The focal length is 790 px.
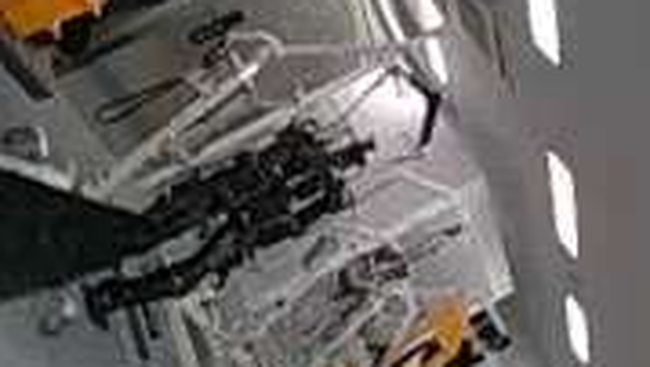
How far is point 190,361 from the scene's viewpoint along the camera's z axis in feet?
14.07

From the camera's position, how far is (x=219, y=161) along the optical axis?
12.565ft

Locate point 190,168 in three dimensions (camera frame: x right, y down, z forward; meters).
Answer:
(-0.615, -0.069, 3.824)

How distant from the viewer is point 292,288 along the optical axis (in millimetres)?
5281

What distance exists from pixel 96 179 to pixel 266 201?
1387 mm

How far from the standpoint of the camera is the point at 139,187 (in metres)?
4.39

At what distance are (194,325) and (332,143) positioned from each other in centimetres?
163.2

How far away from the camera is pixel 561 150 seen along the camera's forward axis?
5500mm

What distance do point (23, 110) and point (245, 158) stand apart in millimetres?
1440

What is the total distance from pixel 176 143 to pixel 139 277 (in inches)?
29.31

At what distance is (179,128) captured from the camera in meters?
3.84

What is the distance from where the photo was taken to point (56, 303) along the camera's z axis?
3125 mm

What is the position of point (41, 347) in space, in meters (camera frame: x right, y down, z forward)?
(-0.984, 0.577, 2.932)

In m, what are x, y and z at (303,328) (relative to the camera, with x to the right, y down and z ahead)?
(-0.131, 0.993, 5.464)

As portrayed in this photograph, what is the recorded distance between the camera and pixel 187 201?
3.27 m

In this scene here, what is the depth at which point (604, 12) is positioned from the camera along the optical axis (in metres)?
3.78
